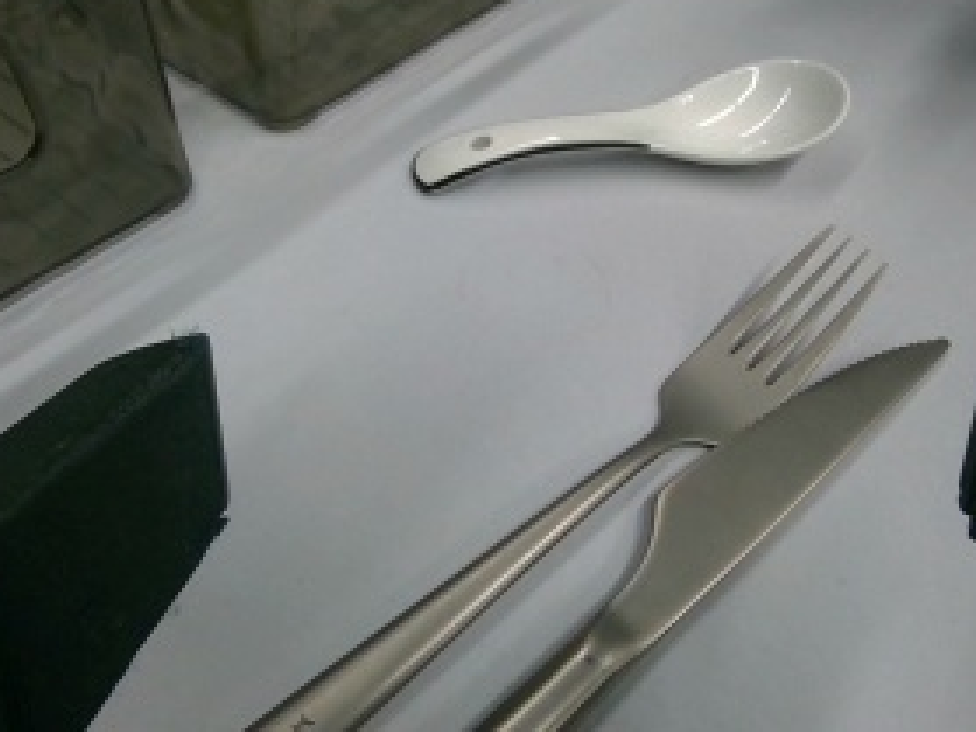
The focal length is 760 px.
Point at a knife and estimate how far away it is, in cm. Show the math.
Pixel: (722, 506)
Edges: (667, 486), (739, 563)
Size in the image = sqrt((739 - 667)^2 + (563 - 486)^2) = 105 px
Physical size: about 2.1 cm
Depth = focal length * physical size / size in the image = 760 * 2.1 / 105 = 15.2 cm
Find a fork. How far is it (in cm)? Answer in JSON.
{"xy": [743, 373], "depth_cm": 18.4}
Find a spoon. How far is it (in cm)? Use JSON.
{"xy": [757, 110], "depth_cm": 24.1}
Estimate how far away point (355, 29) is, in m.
0.23
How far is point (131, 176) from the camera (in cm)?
18.7
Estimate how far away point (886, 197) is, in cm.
23.7
